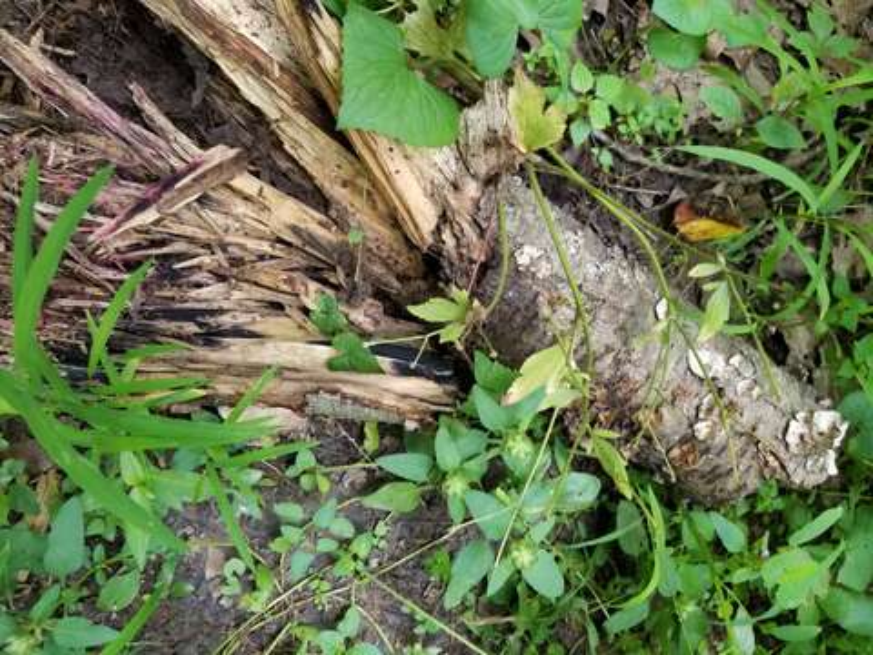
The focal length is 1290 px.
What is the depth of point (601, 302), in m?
1.05
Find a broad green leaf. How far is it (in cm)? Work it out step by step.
Pixel: (48, 272)
Endpoints: (15, 361), (104, 168)
Apparent size = sqrt((104 - 15)^2 + (361 - 168)^2) = 213 px
Real size ≈ 13.5 cm
Distance = focal length * real size / apparent size = 1290 * 13.5 / 213 = 81.8 cm
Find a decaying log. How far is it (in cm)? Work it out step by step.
Pixel: (659, 364)
Endpoints: (502, 201), (815, 484)
Apparent size = sqrt((815 - 502)^2 + (484 - 201)^2) = 422 px
Real size ≈ 35.4 cm
Distance = focal length * real size / apparent size = 1290 * 35.4 / 422 = 108.2 cm
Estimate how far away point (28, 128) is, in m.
0.96
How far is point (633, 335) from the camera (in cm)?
105.9
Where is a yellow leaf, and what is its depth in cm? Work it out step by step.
Pixel: (533, 115)
Endpoints: (515, 70), (546, 146)
Apparent size = sqrt((546 - 515)^2 + (146 - 70)^2) = 82 px
Real size ≈ 6.2 cm
Distance = focal length * real size / apparent size = 1290 * 6.2 / 82 = 97.5 cm
